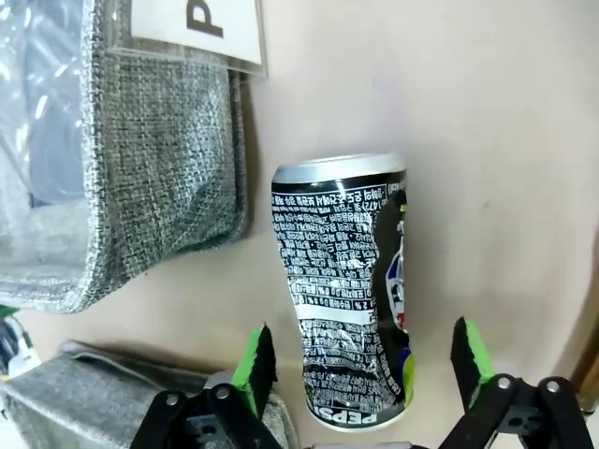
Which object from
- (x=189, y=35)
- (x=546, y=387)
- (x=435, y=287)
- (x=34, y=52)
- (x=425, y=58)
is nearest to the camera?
(x=546, y=387)

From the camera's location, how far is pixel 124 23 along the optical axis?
7.8cm

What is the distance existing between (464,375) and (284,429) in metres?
0.121

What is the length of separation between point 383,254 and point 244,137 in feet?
0.289

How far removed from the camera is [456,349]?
119mm

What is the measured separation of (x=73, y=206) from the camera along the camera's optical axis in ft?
0.608

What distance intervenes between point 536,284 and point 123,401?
226 millimetres

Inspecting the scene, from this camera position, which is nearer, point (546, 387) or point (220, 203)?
point (546, 387)

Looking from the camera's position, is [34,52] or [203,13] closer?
[203,13]

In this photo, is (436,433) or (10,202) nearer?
(436,433)

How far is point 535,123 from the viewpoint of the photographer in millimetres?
118

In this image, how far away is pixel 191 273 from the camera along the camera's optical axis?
184 mm

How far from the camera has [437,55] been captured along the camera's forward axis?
0.124 metres

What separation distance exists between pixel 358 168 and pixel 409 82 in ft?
0.192

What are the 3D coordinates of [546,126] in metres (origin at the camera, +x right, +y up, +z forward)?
(0.111, 0.048, 0.117)

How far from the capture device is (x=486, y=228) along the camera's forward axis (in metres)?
0.135

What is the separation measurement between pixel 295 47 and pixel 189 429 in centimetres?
15.6

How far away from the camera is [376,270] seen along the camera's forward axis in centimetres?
11.3

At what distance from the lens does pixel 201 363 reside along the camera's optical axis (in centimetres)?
19.8

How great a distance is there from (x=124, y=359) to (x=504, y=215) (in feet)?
0.813

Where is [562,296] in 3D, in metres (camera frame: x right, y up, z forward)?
(0.131, -0.031, 0.130)

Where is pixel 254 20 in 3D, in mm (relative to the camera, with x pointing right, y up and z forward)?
(-19, 101, 138)

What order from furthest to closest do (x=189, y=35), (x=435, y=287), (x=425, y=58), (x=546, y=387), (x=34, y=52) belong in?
(x=34, y=52) > (x=435, y=287) > (x=425, y=58) > (x=189, y=35) > (x=546, y=387)
